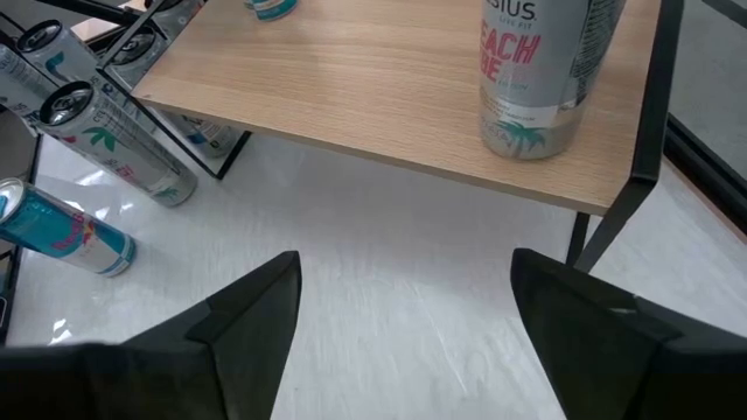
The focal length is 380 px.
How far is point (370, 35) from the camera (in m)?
0.311
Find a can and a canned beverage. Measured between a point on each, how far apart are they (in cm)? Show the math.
Can: at (82, 117), depth ~ 33.9 cm
Canned beverage: at (44, 226), depth ~ 34.6 cm
Gap in the image plane ~ 10.8 cm
Depth gap = 34.6 - 33.9 = 0.7 cm
Straight-line distance = sqrt(gap in the image plane**2 + depth gap**2) = sqrt(10.8**2 + 0.7**2) = 10.8 cm
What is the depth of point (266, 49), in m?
0.332
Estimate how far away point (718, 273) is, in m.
0.301
